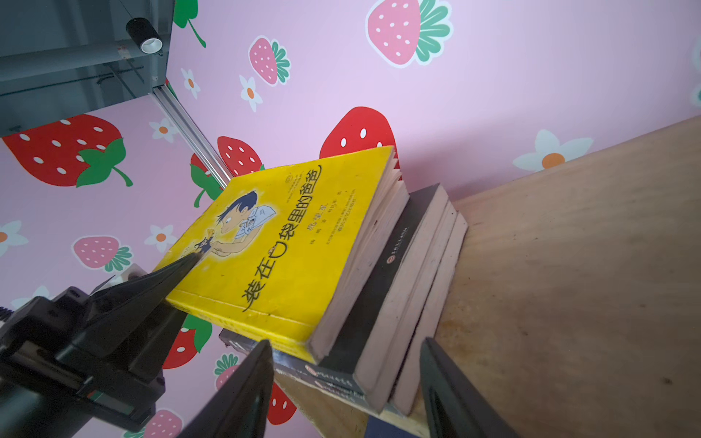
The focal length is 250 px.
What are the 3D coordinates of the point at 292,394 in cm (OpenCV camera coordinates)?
(-6.2, 19.2, 28.1)

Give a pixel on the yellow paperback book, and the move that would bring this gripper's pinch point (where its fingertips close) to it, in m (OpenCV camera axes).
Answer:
(289, 243), offset (-0.036, -0.034, 0.056)

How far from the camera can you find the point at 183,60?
54.5 cm

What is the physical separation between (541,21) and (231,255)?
0.308 meters

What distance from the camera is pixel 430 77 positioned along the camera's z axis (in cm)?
28.2

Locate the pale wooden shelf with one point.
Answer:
[568,283]

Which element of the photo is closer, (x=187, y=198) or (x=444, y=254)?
(x=444, y=254)

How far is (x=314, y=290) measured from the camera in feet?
0.385

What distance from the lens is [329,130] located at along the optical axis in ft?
1.346

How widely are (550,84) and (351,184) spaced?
0.717 feet

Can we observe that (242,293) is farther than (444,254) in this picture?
No

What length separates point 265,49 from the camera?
0.403 meters

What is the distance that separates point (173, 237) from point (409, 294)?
64.9 centimetres

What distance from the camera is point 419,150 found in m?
0.336

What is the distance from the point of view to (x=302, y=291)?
0.395ft

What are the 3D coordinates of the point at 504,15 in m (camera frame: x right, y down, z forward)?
(0.143, -0.168, 0.221)

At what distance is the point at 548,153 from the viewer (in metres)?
0.255

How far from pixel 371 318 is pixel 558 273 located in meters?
0.097

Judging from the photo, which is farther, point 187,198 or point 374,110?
point 187,198
